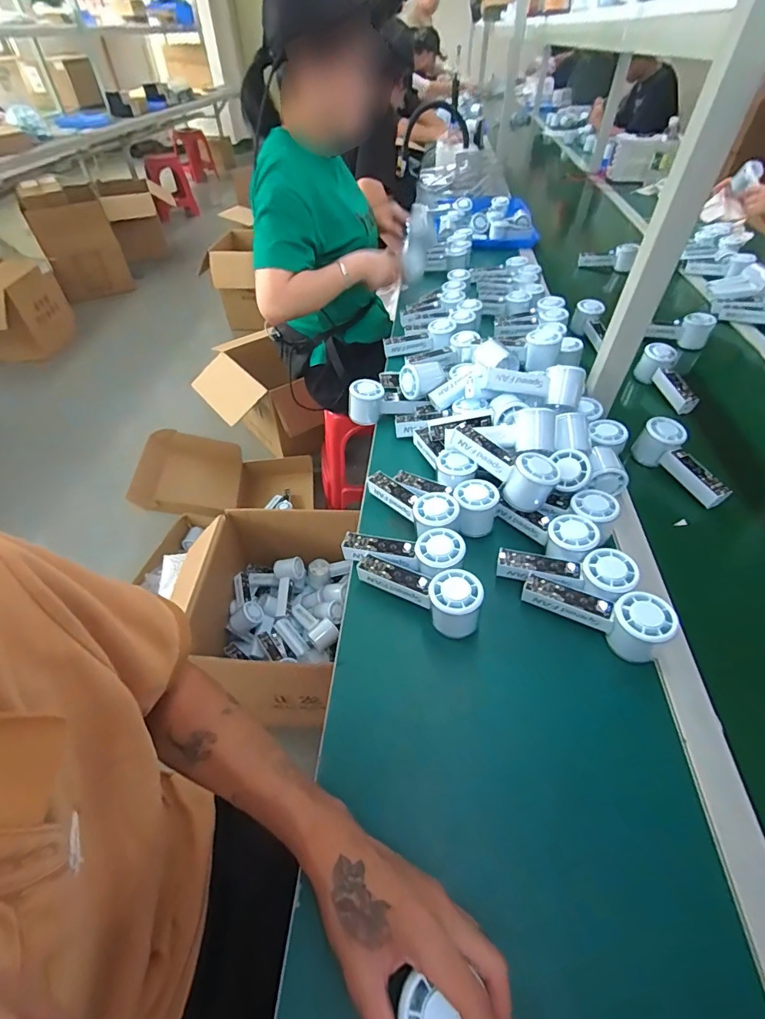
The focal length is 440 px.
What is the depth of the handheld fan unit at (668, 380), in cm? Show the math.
Edges: (641, 354), (698, 401)
Physical size: about 13.9 cm
Size in pixels = sqrt((698 - 641)^2 + (401 - 354)^2) = 74 px
Depth = focal length * physical size / size in pixels = 440 * 13.9 / 74 = 82.6 cm
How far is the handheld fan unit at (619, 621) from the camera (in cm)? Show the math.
Edges: (526, 578), (657, 655)
Physical size: about 17.0 cm
Size in pixels = sqrt((657 - 526)^2 + (655 - 578)^2) = 152 px
Depth = focal length * physical size / size in pixels = 440 * 17.0 / 152 = 49.2 cm
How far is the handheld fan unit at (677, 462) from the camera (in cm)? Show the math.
Edges: (640, 432), (731, 493)
Physical size: about 16.6 cm
Size in pixels = sqrt((731 - 640)^2 + (493 - 432)^2) = 110 px
Depth = focal length * physical size / size in pixels = 440 * 16.6 / 110 = 66.4 cm
